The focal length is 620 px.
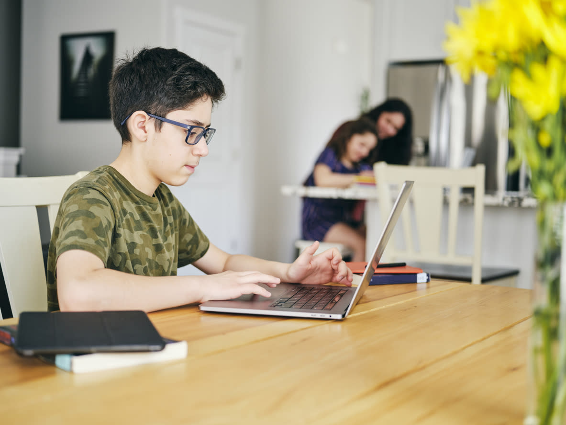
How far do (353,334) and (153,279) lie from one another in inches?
14.4

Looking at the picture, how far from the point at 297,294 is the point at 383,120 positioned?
312cm

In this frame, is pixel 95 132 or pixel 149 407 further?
pixel 95 132

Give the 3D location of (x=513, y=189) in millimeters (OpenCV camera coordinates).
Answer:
(1687, -168, 4516)

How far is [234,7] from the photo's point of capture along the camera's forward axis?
5.25 meters

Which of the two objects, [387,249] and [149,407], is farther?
[387,249]

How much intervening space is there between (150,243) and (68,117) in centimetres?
389

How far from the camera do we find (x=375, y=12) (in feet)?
15.3

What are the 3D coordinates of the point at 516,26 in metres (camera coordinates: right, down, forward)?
(0.18, -0.14, 0.47)

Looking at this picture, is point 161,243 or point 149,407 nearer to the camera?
point 149,407

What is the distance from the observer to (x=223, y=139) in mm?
5234

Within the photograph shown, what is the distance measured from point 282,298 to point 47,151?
14.3ft

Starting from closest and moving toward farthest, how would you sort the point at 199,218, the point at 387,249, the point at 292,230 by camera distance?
the point at 387,249, the point at 199,218, the point at 292,230

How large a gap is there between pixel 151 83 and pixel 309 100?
5.15 m

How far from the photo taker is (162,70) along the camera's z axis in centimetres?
134

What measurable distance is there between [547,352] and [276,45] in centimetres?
565

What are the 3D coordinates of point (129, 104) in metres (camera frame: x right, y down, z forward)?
(-0.34, -0.24, 1.35)

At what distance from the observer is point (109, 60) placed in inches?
183

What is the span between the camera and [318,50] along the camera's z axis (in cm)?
645

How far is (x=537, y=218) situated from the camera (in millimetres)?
494

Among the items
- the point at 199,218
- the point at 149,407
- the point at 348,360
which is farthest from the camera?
the point at 199,218

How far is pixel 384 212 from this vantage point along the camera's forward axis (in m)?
2.64

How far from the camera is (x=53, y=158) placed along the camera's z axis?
498cm
